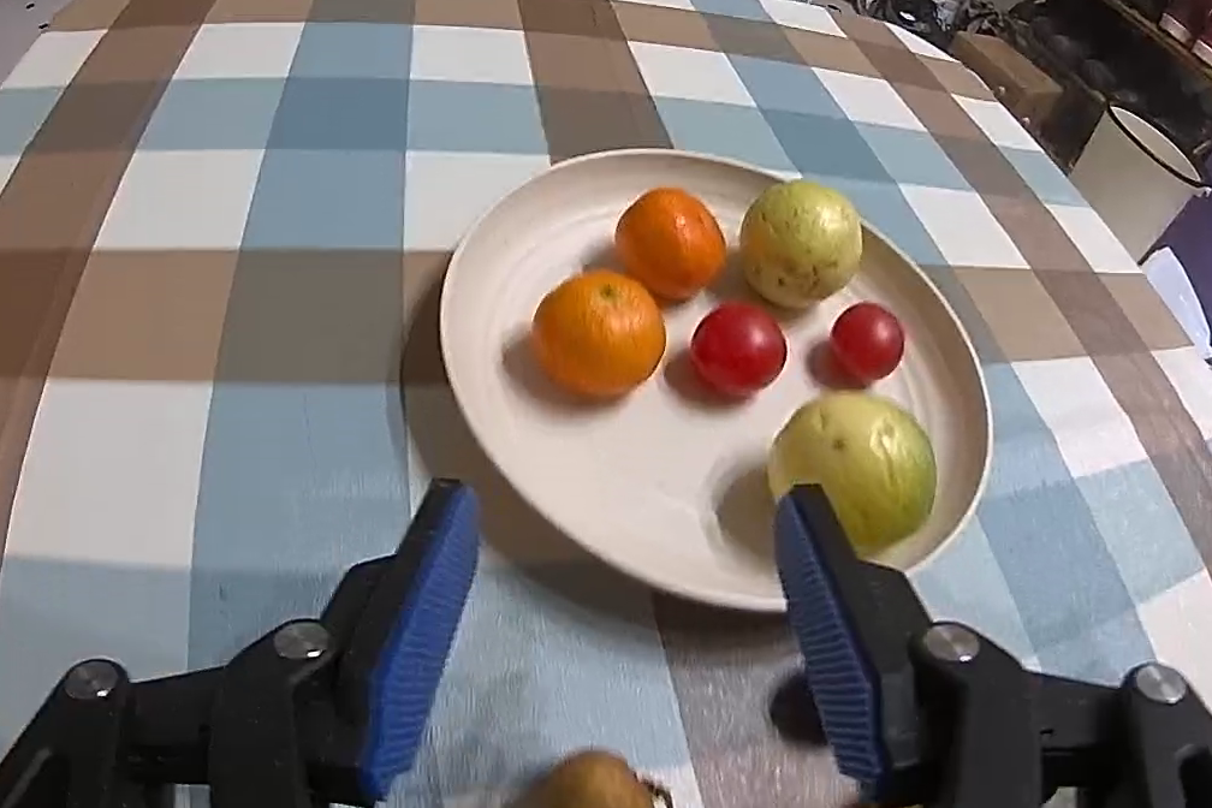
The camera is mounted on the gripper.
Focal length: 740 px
depth at the red tomato located at (737, 348):
11.1 in
the red tomato located at (737, 348) grip opening:
1.4 in
the plate located at (657, 477) observed depth:
10.4 in
